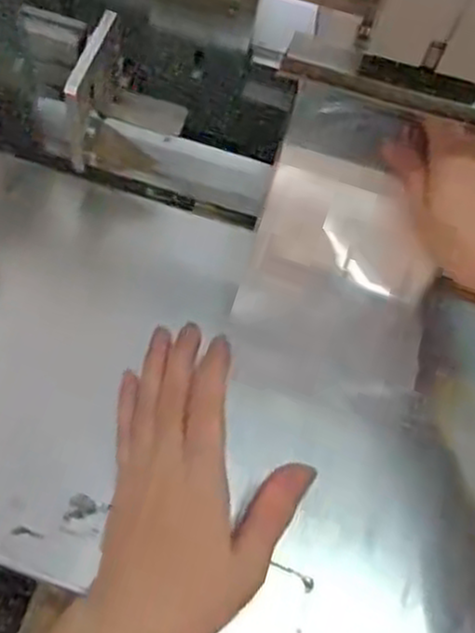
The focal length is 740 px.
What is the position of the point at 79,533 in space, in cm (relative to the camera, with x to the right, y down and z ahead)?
(-9.4, 12.4, 46.0)

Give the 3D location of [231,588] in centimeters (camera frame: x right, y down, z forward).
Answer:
(-0.6, 13.9, 42.8)

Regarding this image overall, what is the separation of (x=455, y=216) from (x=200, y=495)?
207 millimetres

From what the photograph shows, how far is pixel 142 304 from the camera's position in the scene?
1.828ft

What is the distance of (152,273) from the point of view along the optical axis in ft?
1.84

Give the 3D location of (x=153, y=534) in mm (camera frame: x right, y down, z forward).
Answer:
(-47, 113, 424)

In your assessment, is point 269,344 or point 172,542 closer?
point 172,542

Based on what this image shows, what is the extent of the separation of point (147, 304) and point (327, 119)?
0.19m

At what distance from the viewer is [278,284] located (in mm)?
518

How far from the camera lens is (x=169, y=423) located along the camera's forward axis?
1.457ft

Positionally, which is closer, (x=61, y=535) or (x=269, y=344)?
(x=61, y=535)

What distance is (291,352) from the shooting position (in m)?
0.53

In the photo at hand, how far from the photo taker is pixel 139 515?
0.43 metres

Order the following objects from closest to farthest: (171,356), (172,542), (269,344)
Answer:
(172,542)
(171,356)
(269,344)

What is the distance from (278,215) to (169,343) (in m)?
0.12

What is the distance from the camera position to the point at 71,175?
0.57m

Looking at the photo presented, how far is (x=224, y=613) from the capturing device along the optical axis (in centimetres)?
43.3

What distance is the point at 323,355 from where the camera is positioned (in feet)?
1.73

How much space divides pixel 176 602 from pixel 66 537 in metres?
0.08

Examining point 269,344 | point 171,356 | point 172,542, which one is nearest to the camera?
point 172,542

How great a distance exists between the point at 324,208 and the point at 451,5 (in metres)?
0.19

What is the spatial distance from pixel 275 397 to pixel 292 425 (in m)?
0.02

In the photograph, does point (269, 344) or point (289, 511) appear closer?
point (289, 511)
